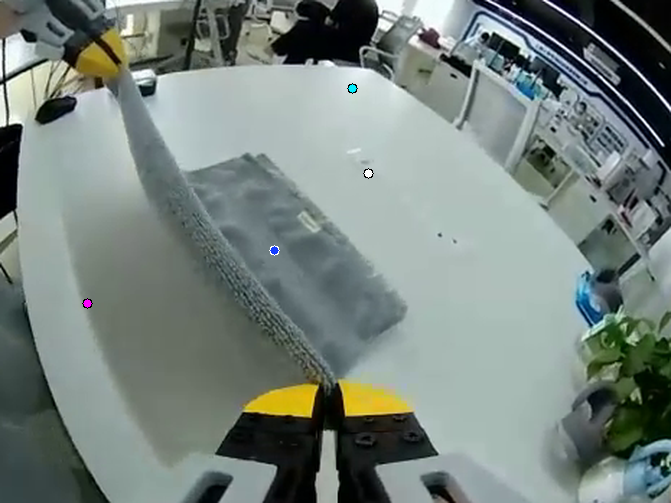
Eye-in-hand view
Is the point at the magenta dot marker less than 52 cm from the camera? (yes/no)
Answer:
yes
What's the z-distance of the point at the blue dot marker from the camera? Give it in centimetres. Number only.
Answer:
36.5
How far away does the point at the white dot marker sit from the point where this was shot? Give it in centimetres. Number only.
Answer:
55.2
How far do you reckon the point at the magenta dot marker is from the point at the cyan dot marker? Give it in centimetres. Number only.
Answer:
87.6
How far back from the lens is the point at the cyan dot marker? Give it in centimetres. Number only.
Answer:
83.9
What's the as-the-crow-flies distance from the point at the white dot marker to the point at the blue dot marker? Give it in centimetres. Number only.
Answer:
27.1
